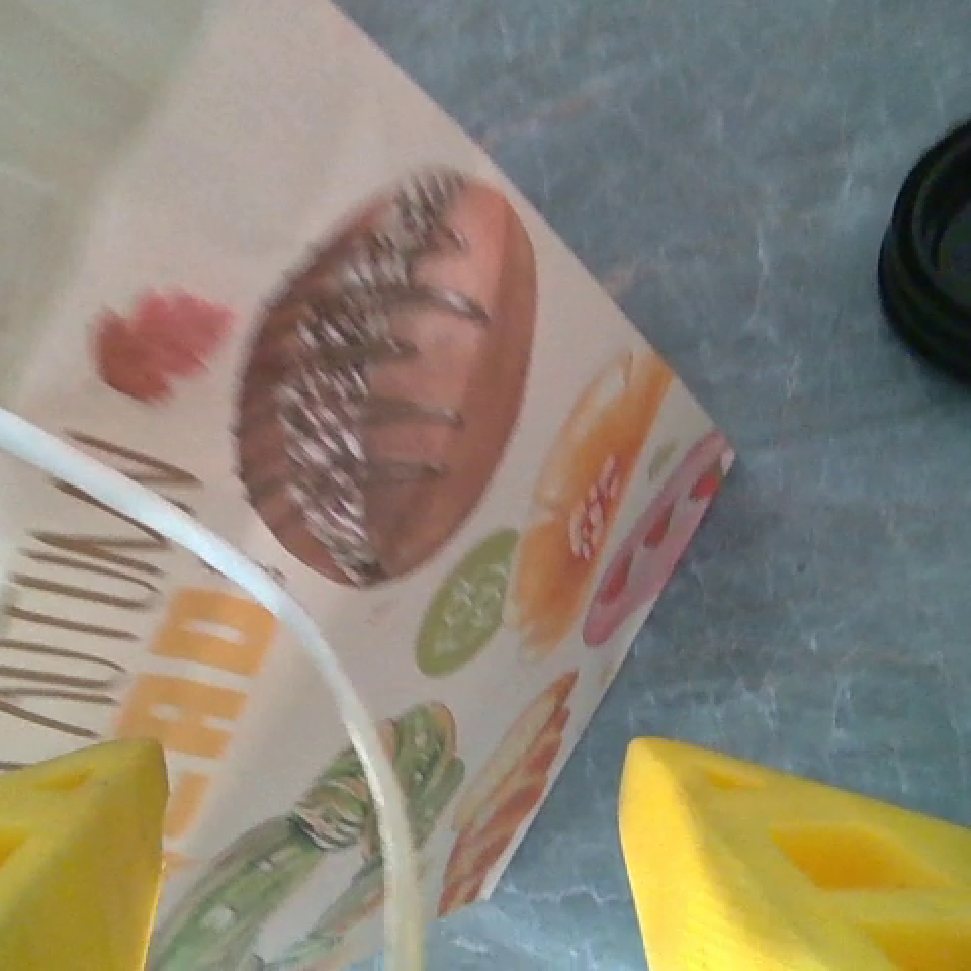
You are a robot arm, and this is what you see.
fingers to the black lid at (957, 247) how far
Looks like 26.7 centimetres.
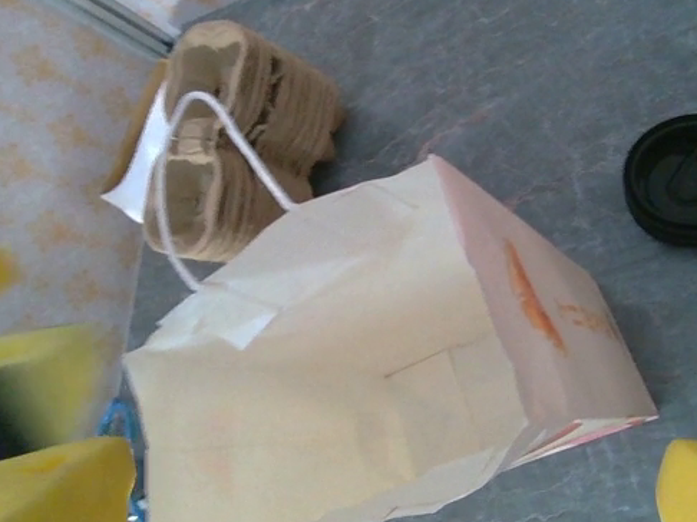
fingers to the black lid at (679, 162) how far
Looks like 38.1 centimetres.
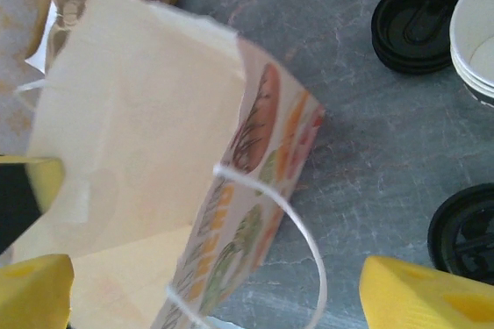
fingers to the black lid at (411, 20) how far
Looks like 34.7 centimetres.
